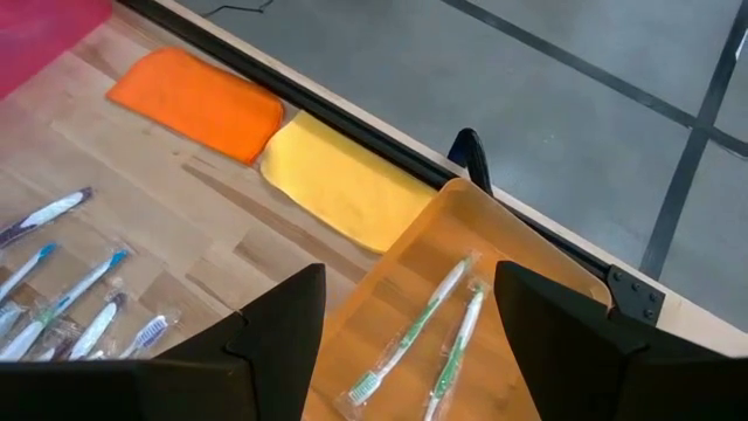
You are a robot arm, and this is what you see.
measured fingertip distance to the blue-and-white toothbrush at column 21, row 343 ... 42.1cm
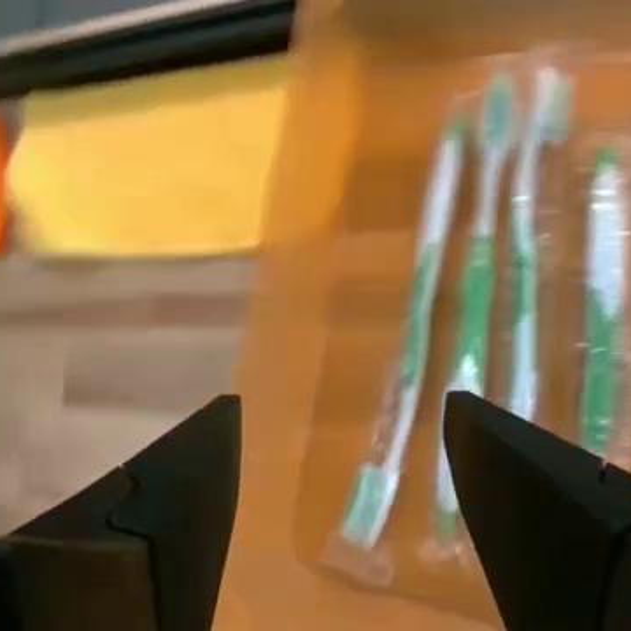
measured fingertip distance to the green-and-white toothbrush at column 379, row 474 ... 13.8cm
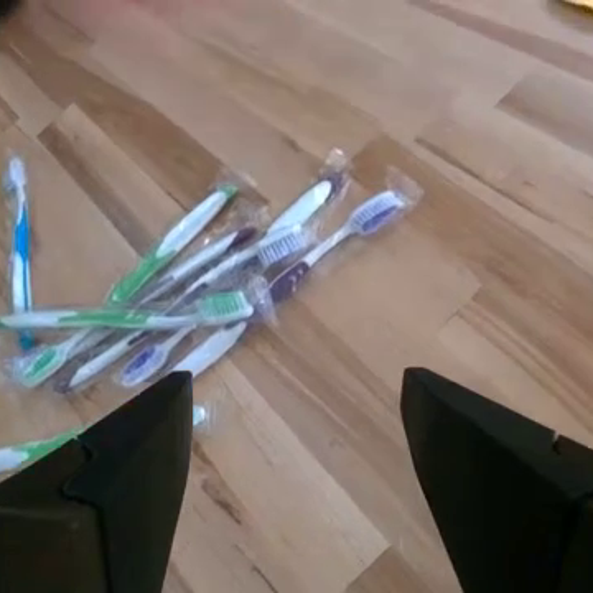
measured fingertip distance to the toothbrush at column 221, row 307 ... 21.4cm
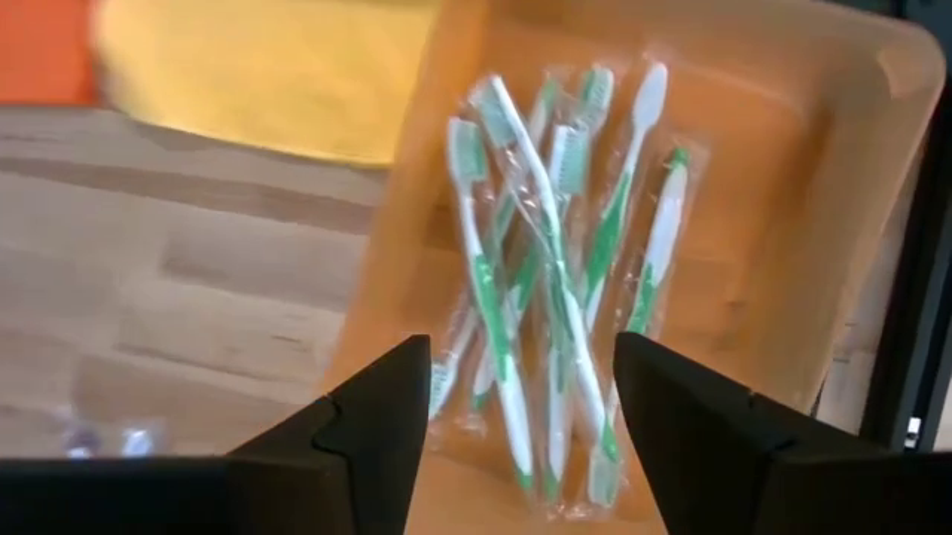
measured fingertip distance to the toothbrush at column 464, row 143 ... 13.7cm
